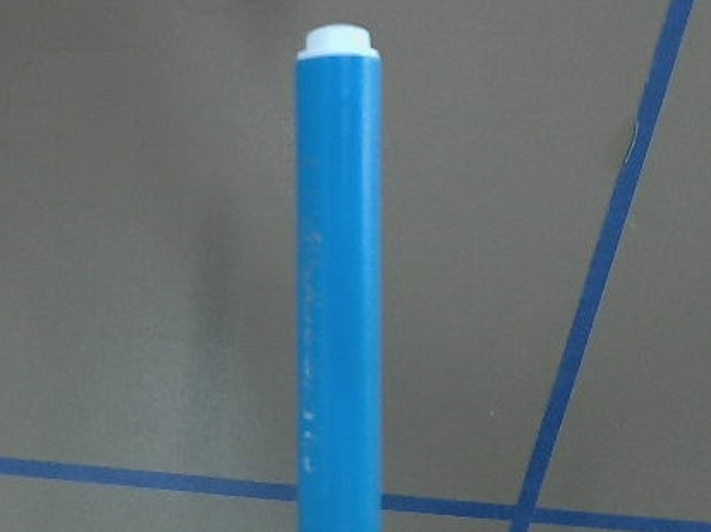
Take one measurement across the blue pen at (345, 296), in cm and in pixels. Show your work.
Physical span ≈ 1.5 cm
Opposite edges: (297, 296), (380, 296)
Span in the image = 380 − 297 = 83 px
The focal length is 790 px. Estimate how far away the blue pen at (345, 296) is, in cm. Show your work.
Distance = focal length × physical span ÷ span in the image = 790 × 1.5 ÷ 83 = 14.3 cm
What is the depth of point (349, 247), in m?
0.138
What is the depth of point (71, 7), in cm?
32.7
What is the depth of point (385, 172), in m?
0.356
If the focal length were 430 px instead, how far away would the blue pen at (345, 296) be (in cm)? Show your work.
Distance = focal length × physical span ÷ span in the image = 430 × 1.5 ÷ 83 = 7.8 cm
